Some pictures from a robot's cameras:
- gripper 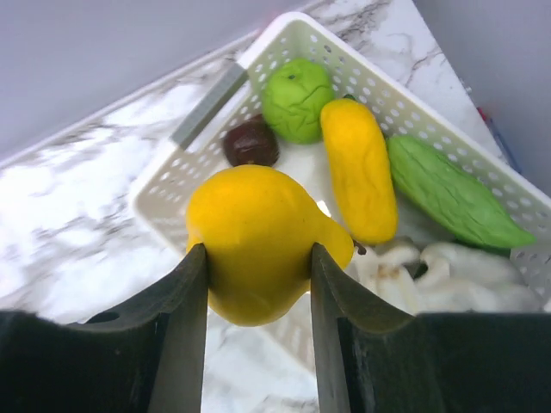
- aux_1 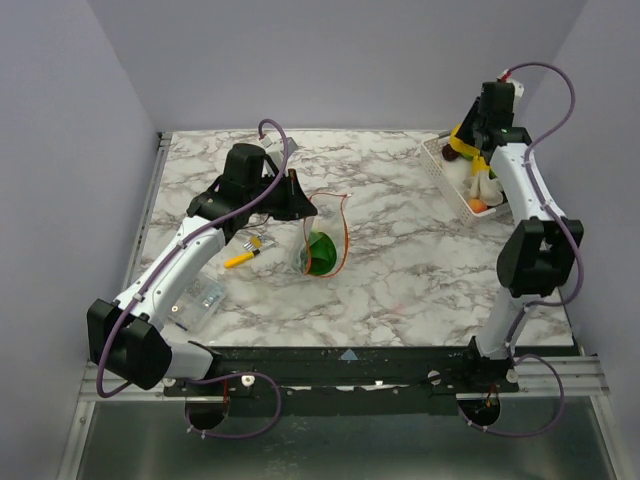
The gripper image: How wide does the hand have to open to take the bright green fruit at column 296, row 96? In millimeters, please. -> 55 mm
